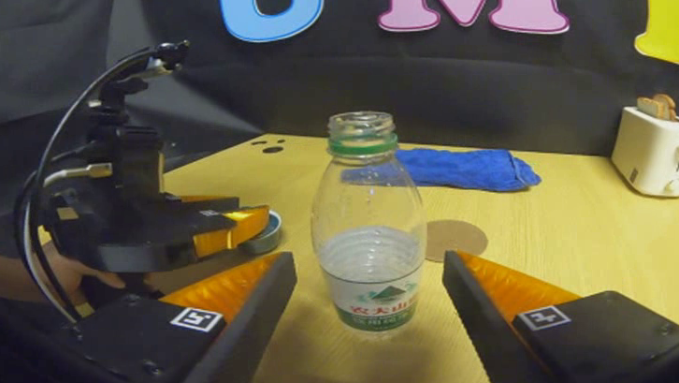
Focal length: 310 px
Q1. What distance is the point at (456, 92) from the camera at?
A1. That's 60.4cm.

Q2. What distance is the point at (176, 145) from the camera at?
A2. That's 87.7cm.

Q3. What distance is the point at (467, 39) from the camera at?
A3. That's 51.7cm.

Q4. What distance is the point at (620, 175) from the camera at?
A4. That's 45.2cm.

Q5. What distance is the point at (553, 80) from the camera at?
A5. That's 49.7cm.

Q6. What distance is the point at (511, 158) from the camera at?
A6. That's 55.2cm.

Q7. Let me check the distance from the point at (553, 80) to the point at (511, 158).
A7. The distance is about 22.3cm.

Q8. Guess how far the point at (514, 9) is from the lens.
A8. That's 43.5cm.

